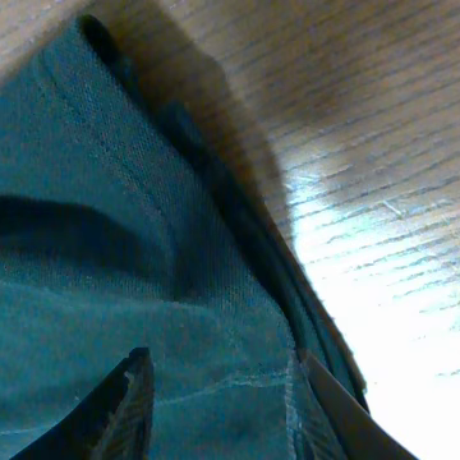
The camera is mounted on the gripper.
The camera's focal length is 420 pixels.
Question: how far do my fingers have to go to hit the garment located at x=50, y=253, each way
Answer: Move the gripper 5.9 cm left, 0.4 cm up and 5.4 cm forward.

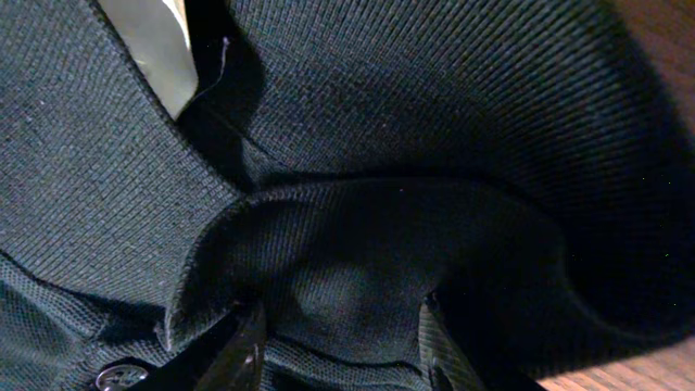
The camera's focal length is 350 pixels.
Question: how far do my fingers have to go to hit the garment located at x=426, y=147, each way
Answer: Move the gripper 2.0 cm right, 4.6 cm up and 1.0 cm forward.

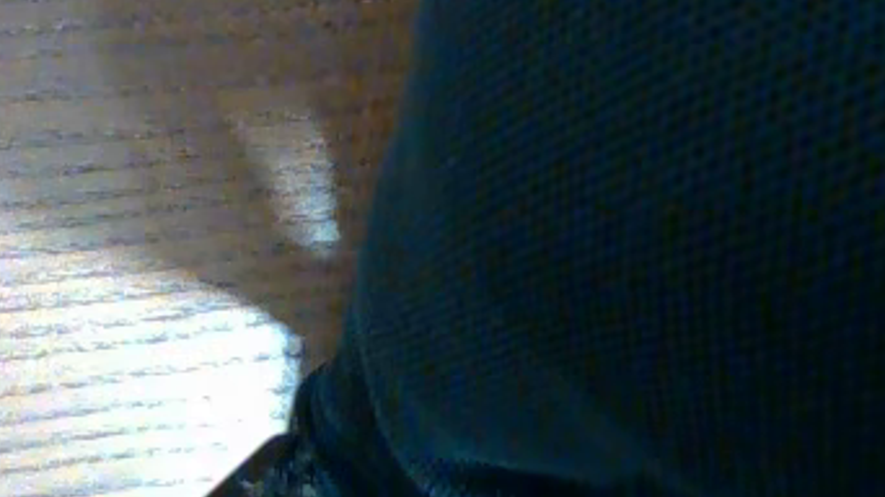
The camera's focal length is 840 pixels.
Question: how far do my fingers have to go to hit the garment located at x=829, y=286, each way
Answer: Move the gripper 2.7 cm right, 3.8 cm up and 1.8 cm back.

